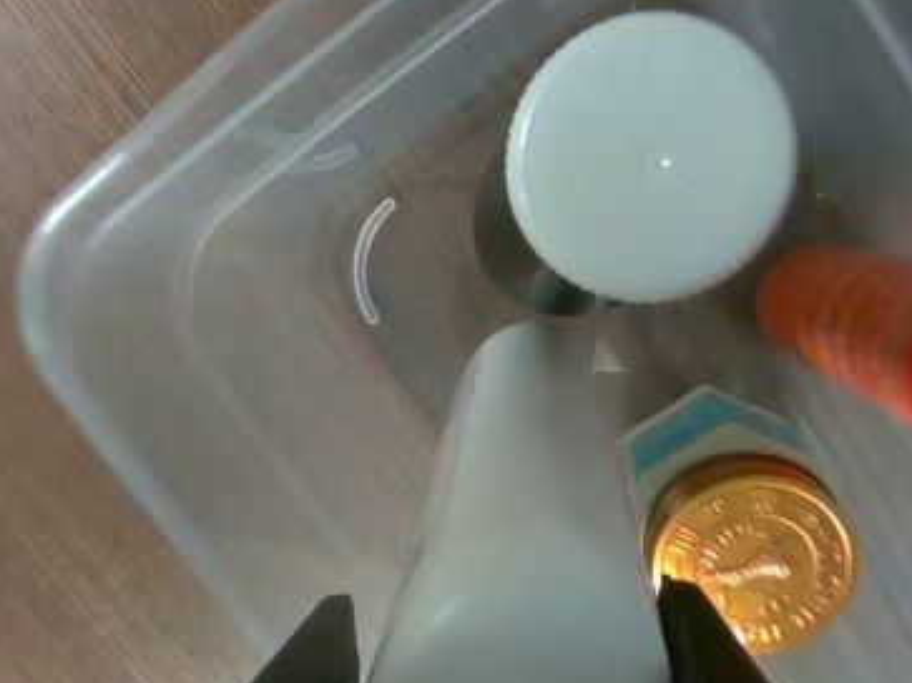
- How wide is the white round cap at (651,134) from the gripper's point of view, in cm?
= 3.0
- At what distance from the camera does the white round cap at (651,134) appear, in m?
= 0.083
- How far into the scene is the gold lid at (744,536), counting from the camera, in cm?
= 15.3
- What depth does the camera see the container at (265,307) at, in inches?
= 8.3
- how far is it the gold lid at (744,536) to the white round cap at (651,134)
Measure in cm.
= 9.7
